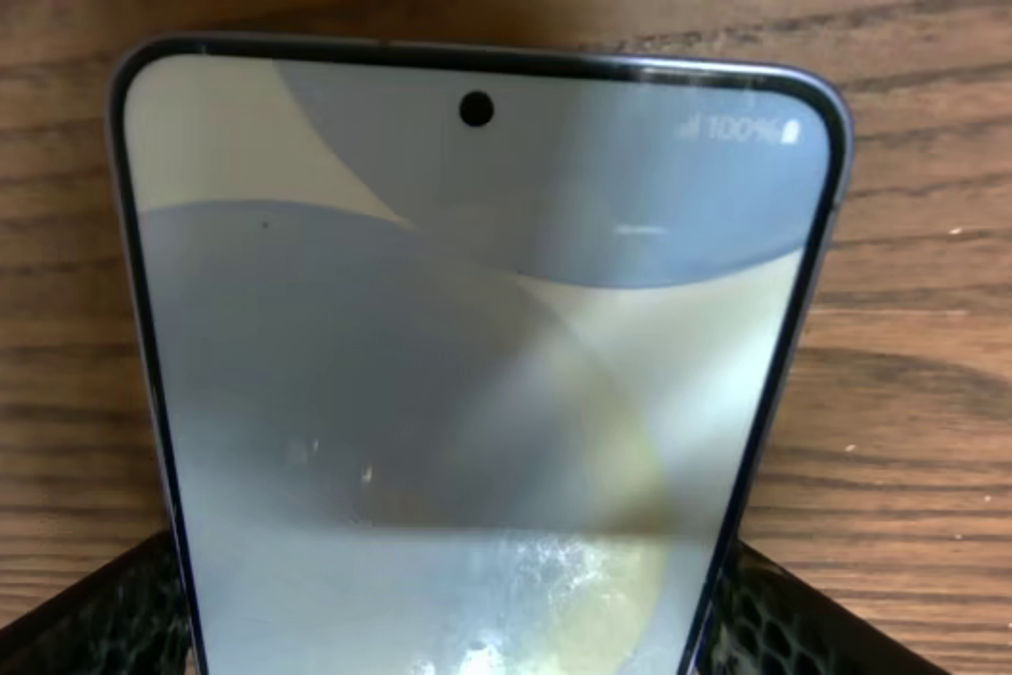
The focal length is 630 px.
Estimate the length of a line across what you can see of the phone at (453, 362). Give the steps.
True size: about 7.3 cm
Endpoints: (144, 362), (786, 362)
Size in the image = 786 - 144 = 642 px
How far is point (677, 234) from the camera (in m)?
0.063
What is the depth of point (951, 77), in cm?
6.7
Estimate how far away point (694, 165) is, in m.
0.061
